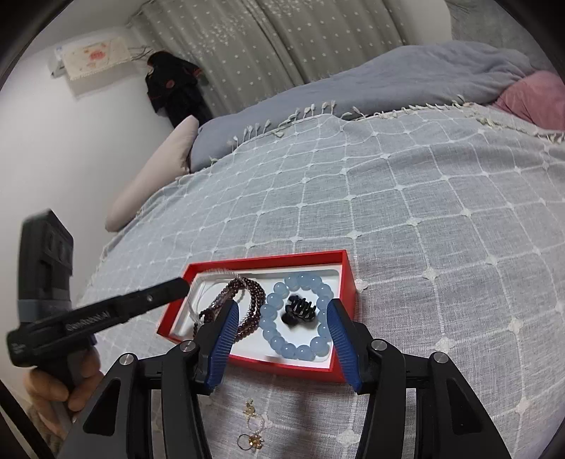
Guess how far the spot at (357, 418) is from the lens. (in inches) 4.6 inches
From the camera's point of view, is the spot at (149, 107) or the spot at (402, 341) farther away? the spot at (149, 107)
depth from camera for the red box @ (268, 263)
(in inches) 7.7 inches
